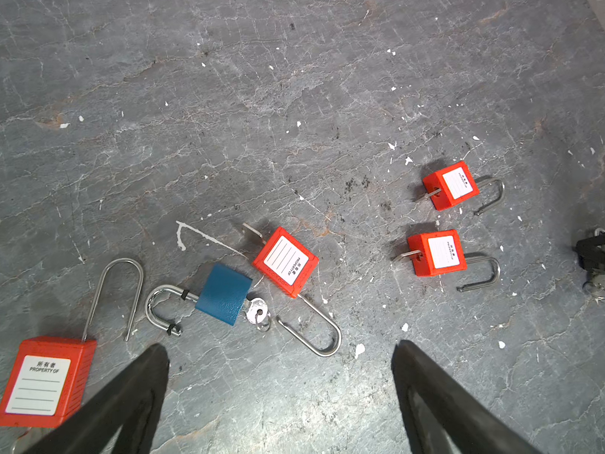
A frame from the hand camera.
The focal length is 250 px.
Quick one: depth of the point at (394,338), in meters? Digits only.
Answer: 0.253
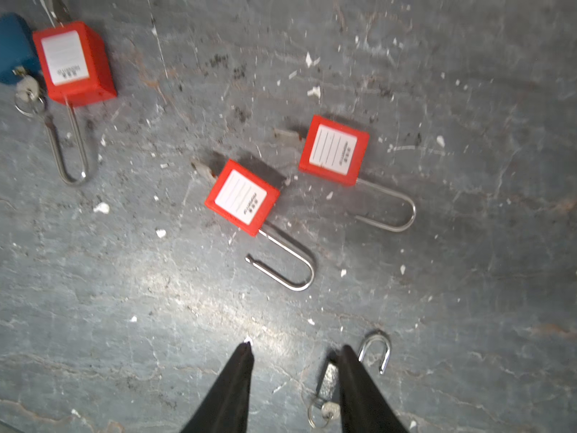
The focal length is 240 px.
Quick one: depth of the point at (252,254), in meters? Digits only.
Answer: 0.205
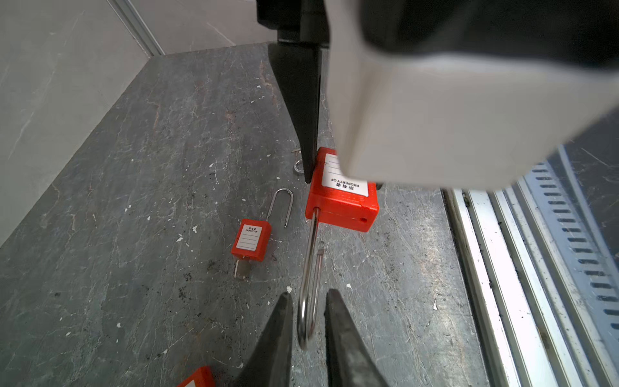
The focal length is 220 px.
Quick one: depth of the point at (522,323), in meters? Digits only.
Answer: 0.213
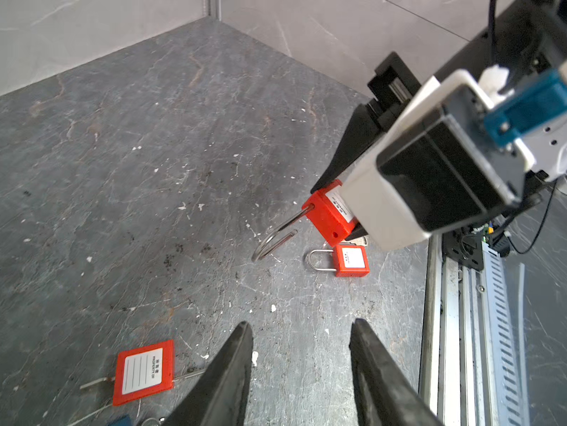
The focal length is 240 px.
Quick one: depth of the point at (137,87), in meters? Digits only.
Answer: 0.460
